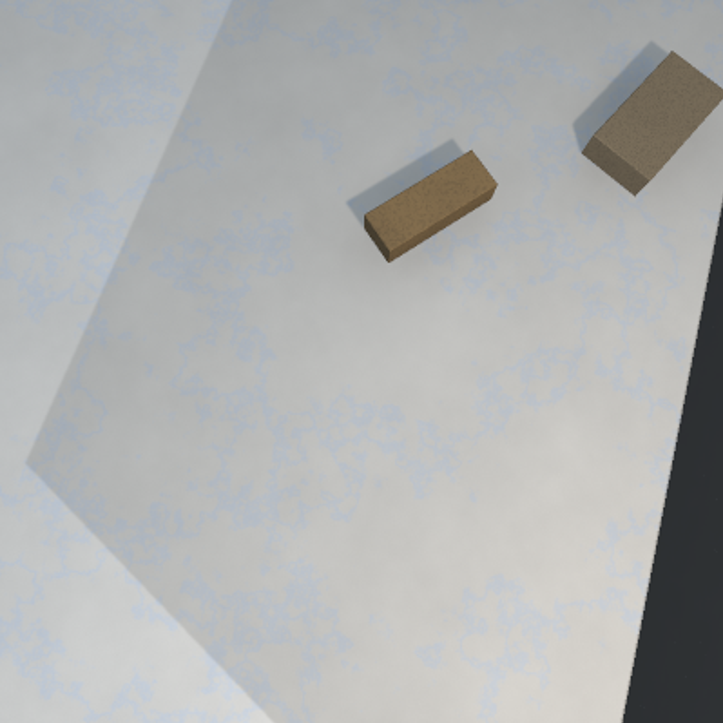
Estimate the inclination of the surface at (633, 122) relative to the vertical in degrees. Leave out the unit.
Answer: 90
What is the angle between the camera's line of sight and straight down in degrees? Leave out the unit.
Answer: 10
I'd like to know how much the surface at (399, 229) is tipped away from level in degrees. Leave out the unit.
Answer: 1
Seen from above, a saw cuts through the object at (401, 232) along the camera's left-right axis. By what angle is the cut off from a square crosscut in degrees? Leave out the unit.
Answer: 59
